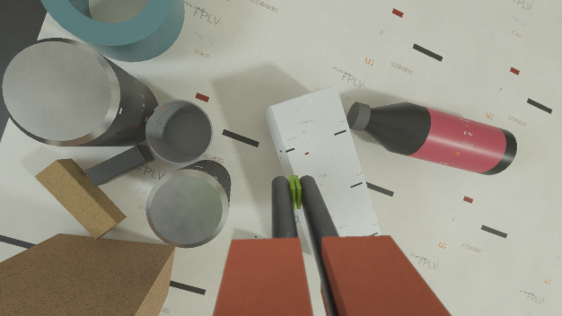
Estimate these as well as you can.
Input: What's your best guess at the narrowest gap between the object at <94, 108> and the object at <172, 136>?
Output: 0.007 m
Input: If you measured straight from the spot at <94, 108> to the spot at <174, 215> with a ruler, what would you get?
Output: 0.093 m
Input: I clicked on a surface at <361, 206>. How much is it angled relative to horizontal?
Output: 0 deg
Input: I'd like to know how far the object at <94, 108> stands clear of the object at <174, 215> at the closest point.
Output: 0.052 m
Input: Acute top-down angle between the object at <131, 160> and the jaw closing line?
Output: 25 deg
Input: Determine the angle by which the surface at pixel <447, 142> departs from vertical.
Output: 74 deg
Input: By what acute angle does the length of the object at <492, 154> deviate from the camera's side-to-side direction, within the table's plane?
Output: 13 deg
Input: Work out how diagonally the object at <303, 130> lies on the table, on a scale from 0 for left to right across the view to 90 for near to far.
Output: 71 deg
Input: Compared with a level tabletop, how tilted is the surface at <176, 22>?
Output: 90 deg
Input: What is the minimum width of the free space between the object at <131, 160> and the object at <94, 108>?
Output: 0.004 m
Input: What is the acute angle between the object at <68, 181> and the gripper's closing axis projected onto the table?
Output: 52 deg
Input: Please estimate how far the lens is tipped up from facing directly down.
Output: 10 deg
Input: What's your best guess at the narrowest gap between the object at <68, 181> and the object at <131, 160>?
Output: 0.010 m
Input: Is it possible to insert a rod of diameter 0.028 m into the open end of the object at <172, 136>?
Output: yes
